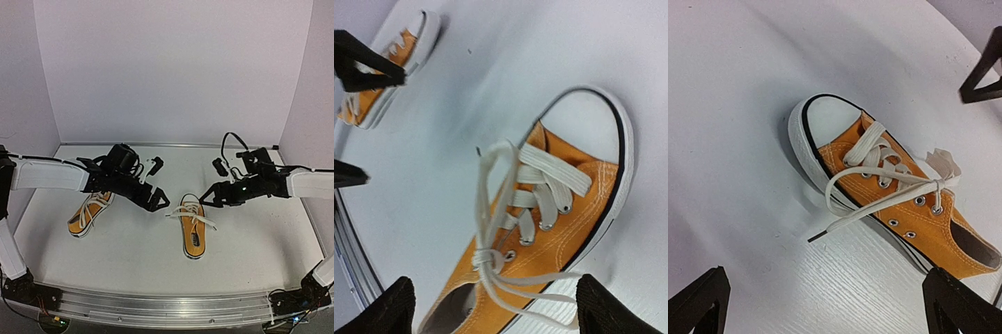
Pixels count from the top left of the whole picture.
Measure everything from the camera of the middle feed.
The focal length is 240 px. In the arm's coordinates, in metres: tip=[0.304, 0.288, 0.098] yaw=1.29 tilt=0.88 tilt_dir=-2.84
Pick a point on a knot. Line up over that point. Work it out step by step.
Knot: pixel (491, 257)
Where the gripper would land: (555, 262)
Gap right in the image ≈ -0.031 m
Gap up in the image ≈ 0.007 m
Image right, in the arm's axes = (cos(yaw), sin(yaw)) = (cos(1.29), sin(1.29)) = (0.277, 0.961)
Image up, in the arm's axes = (-sin(yaw), cos(yaw)) = (-0.961, 0.277)
Move = gap right × image right + gap up × image up = -0.031 × (0.277, 0.961) + 0.007 × (-0.961, 0.277) = (-0.015, -0.028) m
New position = tip + move = (0.304, 0.288) + (-0.015, -0.028) = (0.289, 0.260) m
Length of the move = √((-0.015)² + (-0.028)²) = 0.032 m
Lined up to begin with (within 0.02 m)? 0.032 ≥ 0.02, so no
